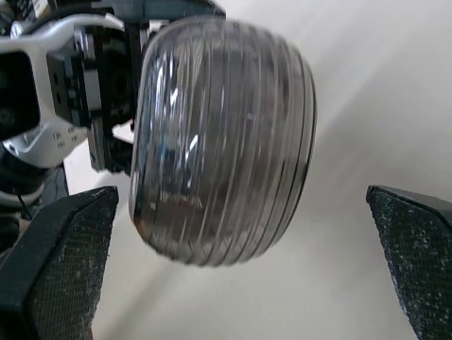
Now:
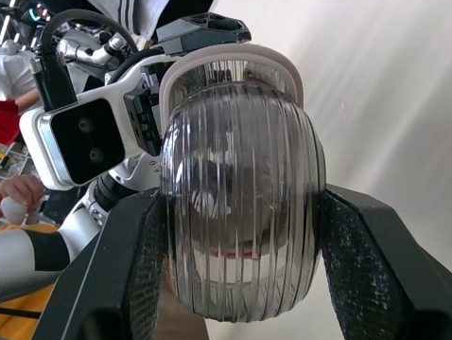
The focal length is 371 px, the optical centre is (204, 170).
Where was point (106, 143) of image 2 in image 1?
[20, 104]
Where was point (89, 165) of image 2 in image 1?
out of view
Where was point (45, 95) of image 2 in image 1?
out of view
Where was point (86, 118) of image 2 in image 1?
[0, 71]
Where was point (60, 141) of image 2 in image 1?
out of view
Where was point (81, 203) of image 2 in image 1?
out of view
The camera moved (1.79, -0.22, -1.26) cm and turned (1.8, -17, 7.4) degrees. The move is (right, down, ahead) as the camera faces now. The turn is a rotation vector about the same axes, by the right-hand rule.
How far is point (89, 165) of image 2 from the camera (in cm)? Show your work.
In image 1: out of view, so can't triangulate
Depth by eye ≈ 19.5 cm
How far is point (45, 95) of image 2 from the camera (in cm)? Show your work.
In image 1: out of view, so can't triangulate
Depth by eye ≈ 19.0 cm
